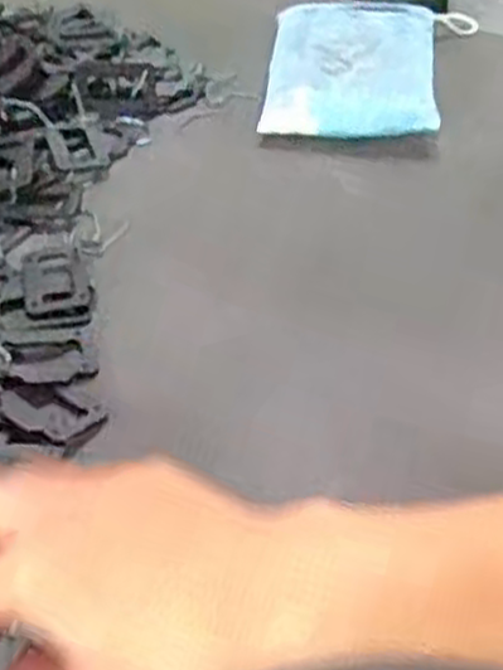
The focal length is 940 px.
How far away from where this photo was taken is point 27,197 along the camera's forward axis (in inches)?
23.07

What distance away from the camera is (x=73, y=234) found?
22.42 inches

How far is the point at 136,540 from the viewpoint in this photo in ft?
0.938

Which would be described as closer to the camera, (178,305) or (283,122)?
(178,305)

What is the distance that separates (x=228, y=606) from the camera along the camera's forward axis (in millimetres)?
271

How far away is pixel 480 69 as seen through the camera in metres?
0.669

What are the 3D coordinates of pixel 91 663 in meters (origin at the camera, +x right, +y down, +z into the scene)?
(-0.046, 0.095, 0.275)

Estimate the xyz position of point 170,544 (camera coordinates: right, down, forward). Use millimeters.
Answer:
(-24, 63, 283)

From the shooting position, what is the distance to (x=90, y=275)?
21.11 inches

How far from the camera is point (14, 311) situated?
52.1cm

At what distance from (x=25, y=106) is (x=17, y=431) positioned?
0.281 m

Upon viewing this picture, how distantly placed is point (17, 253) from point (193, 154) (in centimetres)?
14.8

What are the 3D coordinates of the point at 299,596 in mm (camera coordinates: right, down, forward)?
(14, 75, 269)

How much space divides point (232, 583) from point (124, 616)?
0.108 feet

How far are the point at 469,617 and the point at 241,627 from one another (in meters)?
0.067

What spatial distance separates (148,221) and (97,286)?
6.7cm

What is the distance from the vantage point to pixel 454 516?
282 millimetres

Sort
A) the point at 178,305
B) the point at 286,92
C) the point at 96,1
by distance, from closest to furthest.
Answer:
1. the point at 178,305
2. the point at 286,92
3. the point at 96,1

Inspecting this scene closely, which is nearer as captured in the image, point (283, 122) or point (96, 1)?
point (283, 122)

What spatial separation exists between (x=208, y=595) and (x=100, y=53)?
497 millimetres

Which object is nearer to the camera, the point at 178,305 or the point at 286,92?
the point at 178,305

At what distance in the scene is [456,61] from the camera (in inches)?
26.50

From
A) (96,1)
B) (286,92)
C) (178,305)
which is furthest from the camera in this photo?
(96,1)
